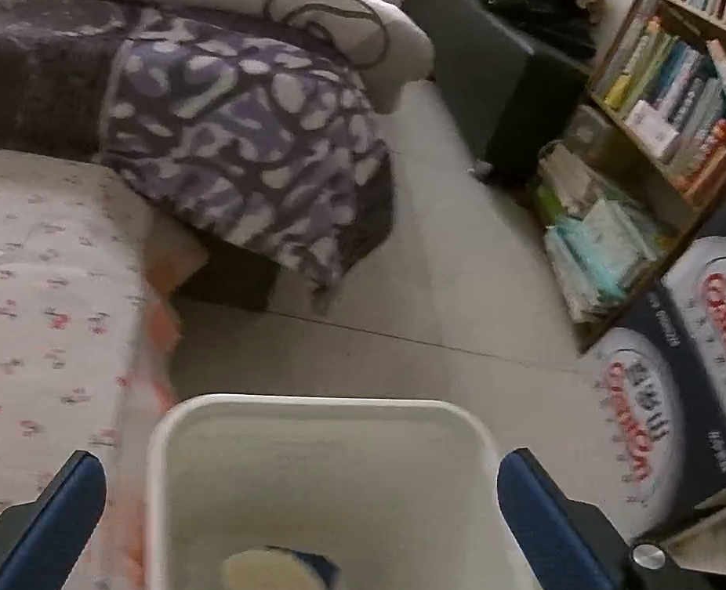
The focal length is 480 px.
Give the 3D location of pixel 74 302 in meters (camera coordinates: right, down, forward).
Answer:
(-0.183, 0.003, 0.270)

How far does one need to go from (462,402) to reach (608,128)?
680 mm

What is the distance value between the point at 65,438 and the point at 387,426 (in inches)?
8.14

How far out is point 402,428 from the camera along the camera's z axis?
328 millimetres

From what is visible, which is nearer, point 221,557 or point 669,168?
point 221,557

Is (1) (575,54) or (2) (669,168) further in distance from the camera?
(1) (575,54)

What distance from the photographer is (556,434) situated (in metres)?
0.719

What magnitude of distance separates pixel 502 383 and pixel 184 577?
0.565 metres

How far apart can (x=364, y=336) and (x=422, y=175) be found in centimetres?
56.6

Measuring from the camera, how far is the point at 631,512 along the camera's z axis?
63.9cm

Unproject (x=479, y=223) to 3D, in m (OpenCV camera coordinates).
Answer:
(0.265, -0.162, 1.069)

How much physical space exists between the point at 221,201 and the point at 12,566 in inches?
15.70

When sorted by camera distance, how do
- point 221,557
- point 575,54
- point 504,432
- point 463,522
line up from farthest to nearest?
point 575,54 > point 504,432 > point 221,557 > point 463,522

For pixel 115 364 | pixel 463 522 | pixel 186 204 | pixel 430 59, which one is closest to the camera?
pixel 115 364

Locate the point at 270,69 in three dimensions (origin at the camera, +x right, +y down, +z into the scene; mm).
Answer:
(-81, -214, 415)

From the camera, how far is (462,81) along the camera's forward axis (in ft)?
4.346

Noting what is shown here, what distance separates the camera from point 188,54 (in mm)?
391

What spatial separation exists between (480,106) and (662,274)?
695 mm

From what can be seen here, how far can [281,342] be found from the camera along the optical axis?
65.1 cm

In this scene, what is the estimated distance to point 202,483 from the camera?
12.80 inches

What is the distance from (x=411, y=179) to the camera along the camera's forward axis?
3.605 ft

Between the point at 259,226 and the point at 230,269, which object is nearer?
the point at 259,226

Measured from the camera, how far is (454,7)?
141.3 cm
